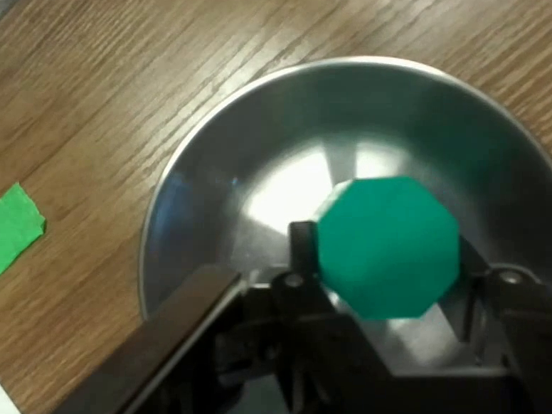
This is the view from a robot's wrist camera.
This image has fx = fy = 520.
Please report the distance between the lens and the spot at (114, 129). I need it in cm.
Somewhere near 20.9 cm.
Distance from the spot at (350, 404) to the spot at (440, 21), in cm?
Roughly 14.5 cm in a straight line.
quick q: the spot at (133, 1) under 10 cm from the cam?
nope
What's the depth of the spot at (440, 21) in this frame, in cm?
The depth is 18.0 cm.
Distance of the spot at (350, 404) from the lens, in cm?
Roughly 8.1 cm.
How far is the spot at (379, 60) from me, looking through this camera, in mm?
I'd say 157 mm.
